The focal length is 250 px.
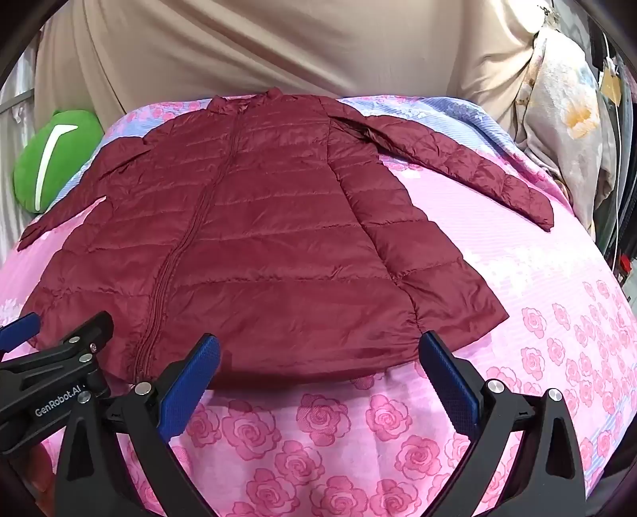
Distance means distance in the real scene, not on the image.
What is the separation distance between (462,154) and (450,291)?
0.390 meters

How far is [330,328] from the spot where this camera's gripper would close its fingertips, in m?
0.025

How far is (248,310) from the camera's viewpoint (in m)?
0.162

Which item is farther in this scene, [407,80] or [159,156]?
[407,80]

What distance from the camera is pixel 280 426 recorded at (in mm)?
130

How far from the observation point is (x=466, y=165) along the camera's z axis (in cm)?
39.0

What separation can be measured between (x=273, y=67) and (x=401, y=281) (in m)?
0.609

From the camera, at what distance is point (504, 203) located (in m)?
0.324

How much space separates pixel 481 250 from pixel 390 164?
0.222 meters

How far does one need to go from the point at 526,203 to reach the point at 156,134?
0.830m

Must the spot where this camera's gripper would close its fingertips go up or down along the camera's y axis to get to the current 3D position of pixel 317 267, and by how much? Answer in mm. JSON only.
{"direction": "up", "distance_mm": 36}

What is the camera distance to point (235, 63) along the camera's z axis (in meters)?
0.430

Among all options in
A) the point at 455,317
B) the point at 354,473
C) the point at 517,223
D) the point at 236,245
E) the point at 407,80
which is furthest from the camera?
the point at 407,80

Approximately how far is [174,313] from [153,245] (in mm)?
111

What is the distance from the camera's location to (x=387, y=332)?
0.502 feet

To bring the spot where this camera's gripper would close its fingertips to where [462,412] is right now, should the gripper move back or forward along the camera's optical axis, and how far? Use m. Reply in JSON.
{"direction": "back", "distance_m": 0.065}

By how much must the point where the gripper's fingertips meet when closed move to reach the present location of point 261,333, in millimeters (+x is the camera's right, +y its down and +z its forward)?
(-39, 6, 20)

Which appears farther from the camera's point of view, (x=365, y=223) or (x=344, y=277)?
(x=365, y=223)

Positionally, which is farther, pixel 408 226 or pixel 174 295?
pixel 408 226

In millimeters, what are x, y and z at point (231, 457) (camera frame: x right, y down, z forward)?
(-56, 120, 112)

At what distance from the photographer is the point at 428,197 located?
0.326 meters

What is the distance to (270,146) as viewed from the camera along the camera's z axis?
0.411 m

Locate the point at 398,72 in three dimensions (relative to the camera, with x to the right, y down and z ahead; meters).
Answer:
(0.211, -0.537, 0.495)

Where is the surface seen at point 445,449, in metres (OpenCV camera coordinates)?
(0.081, 0.120, 0.112)

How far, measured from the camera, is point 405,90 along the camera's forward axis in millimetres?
547

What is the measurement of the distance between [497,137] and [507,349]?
54.1 cm

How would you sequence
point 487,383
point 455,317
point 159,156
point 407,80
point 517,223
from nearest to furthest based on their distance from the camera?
point 487,383 < point 455,317 < point 517,223 < point 159,156 < point 407,80
